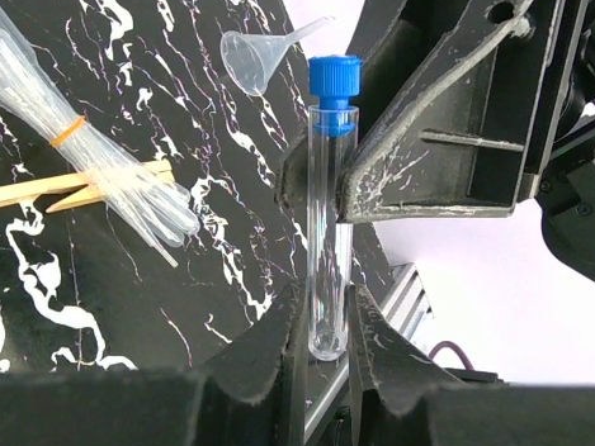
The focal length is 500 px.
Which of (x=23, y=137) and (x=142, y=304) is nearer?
(x=23, y=137)

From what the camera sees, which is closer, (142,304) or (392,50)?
(392,50)

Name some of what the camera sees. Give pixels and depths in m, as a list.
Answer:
- gripped test tube (331, 217): 0.131 m

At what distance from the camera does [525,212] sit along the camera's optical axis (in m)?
0.601

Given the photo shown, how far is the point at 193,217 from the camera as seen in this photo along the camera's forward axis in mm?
318

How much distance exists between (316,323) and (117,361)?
19.4 cm

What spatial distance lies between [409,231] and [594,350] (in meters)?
0.291

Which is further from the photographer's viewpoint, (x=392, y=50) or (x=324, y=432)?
(x=324, y=432)

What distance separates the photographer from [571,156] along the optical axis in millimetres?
229

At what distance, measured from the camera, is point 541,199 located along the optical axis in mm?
234

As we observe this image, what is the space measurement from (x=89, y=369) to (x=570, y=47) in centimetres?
27.8

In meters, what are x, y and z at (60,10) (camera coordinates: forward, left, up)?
(0.327, 0.150, 0.135)

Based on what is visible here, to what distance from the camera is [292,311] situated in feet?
0.386

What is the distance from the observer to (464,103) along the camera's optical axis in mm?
152

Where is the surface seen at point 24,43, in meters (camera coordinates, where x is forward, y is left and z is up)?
(0.259, 0.136, 0.090)

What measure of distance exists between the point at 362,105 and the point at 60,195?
0.209 metres

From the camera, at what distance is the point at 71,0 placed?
13.19 inches

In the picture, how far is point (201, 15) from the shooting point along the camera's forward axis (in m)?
0.442
